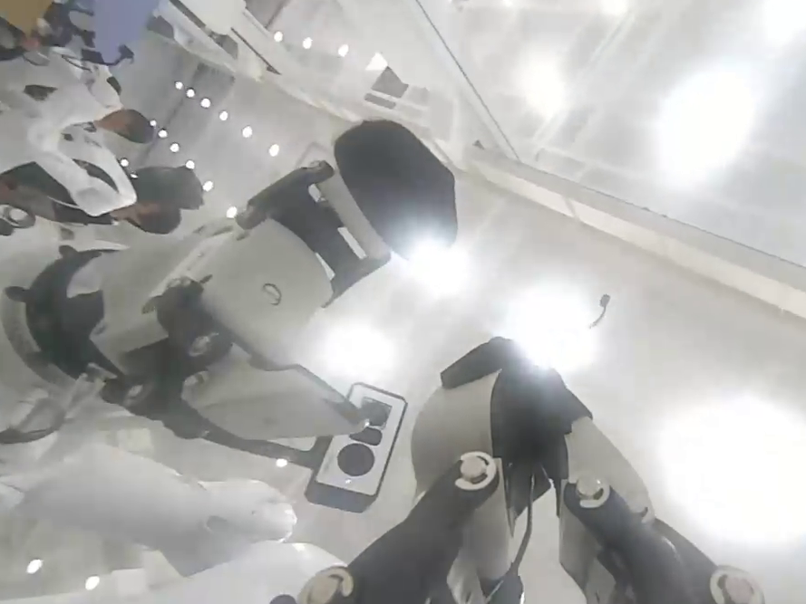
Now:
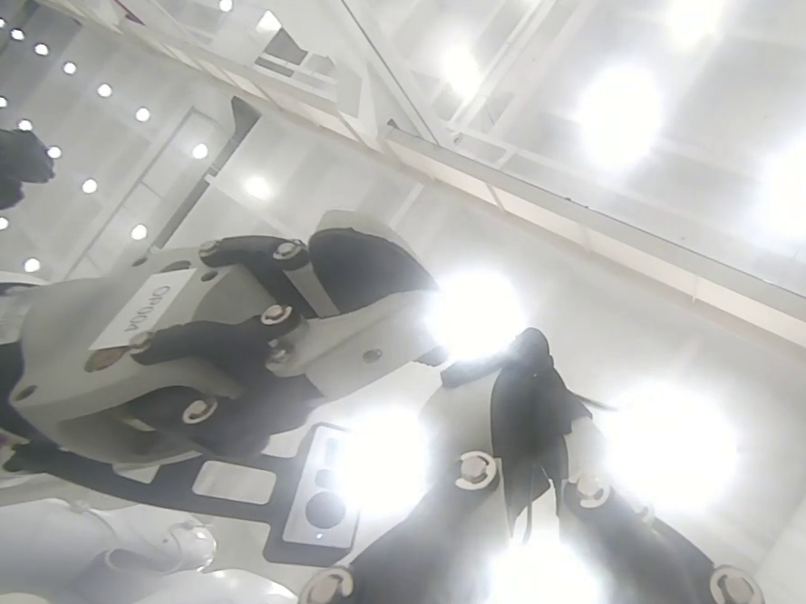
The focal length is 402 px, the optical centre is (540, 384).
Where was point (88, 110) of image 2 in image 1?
[234, 149]
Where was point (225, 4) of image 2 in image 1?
[342, 50]
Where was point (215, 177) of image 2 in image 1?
hidden
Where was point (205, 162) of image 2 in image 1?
hidden
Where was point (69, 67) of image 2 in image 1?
[223, 115]
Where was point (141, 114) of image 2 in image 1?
[273, 150]
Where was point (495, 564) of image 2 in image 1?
moved
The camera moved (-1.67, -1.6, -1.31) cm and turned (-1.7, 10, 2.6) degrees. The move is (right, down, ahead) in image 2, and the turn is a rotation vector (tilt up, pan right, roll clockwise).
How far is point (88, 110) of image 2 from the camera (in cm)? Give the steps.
Match in image 1: (234, 149)
Lens distortion: small
Without the rotation = (234, 149) rotated by (1.7, -10, -2.6) degrees = (83, 108)
Disparity in x = 83 - 88 = -5 px, too small to triangulate
Depth by eye: about 520.8 cm
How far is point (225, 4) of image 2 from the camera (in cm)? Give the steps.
Match in image 1: (342, 50)
Lens distortion: small
Without the rotation = (342, 50) rotated by (1.7, -10, -2.6) degrees = (220, 0)
Disparity in x = 220 - 225 = -5 px, too small to triangulate
Depth by eye: about 481.0 cm
